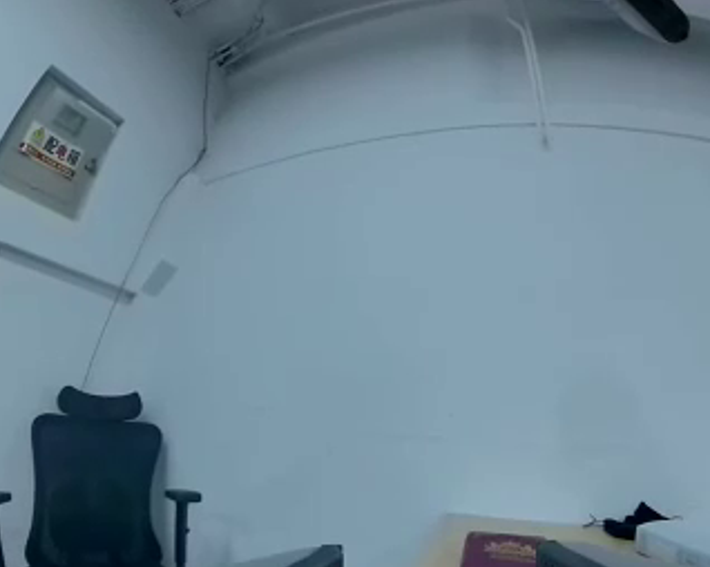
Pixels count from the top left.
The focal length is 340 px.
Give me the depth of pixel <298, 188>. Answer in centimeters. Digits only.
148.0
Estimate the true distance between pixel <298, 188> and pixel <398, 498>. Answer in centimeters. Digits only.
124.8
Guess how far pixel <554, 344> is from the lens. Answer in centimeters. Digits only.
82.7
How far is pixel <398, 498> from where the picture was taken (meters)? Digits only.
0.834
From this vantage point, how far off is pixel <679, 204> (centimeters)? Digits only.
82.5
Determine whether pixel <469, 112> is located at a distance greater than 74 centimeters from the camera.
Yes.
